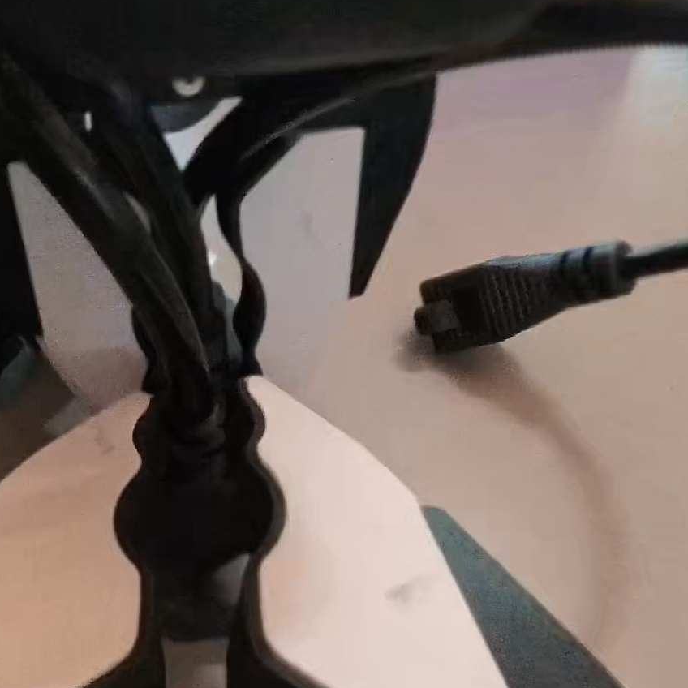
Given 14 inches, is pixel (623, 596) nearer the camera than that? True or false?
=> true
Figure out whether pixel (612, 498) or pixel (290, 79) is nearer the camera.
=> pixel (290, 79)
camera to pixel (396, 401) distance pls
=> about 9.6 inches
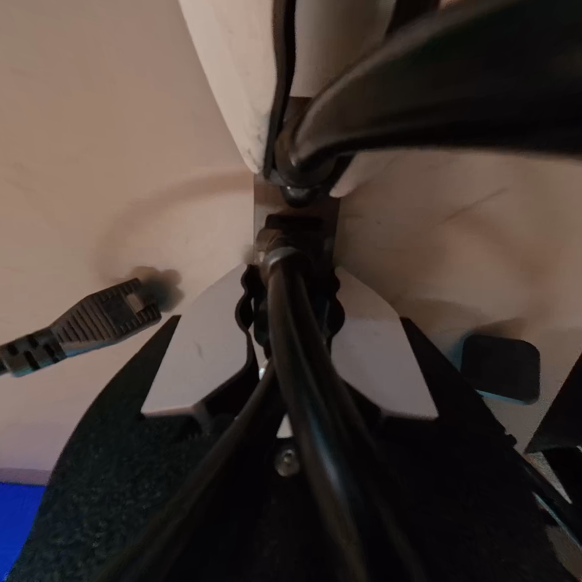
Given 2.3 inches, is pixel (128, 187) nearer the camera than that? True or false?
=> false
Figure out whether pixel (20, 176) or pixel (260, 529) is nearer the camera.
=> pixel (260, 529)
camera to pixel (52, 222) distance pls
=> about 5.6 inches
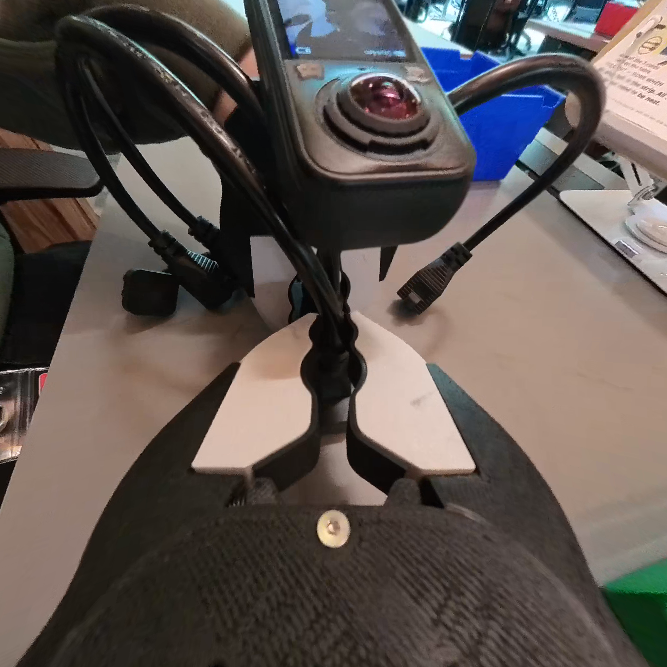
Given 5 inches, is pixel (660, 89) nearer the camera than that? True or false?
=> false
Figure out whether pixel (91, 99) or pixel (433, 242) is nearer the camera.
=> pixel (91, 99)
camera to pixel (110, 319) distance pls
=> about 8.7 inches
